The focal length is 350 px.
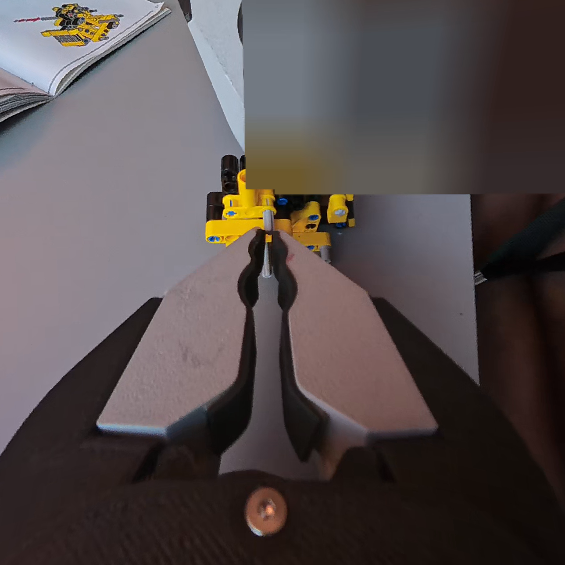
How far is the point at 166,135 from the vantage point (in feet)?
0.703

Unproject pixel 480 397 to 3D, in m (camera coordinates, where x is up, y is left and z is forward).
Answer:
(-0.022, -0.039, 0.072)

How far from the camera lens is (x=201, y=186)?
0.202m

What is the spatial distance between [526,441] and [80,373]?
20.0 centimetres

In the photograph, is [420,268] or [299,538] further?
[420,268]

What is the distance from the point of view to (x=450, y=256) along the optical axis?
196 millimetres

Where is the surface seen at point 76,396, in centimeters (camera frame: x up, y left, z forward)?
(-2.2, 4.1, 7.0)

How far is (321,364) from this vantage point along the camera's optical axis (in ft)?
0.256

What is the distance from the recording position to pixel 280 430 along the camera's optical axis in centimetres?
15.5

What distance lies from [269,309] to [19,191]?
15.4 centimetres

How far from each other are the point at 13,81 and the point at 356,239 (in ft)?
0.788

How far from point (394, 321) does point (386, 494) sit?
44 mm

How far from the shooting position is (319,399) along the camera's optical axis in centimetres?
7.1

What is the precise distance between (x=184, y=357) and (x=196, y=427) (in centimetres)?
1.7

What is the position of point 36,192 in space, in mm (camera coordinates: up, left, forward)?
(50, 138, 190)

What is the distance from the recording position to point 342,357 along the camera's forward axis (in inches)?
3.14

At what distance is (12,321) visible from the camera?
163mm

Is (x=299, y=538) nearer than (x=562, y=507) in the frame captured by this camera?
Yes

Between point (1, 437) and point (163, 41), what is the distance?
26.5 centimetres

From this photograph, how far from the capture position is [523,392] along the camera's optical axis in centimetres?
18.7
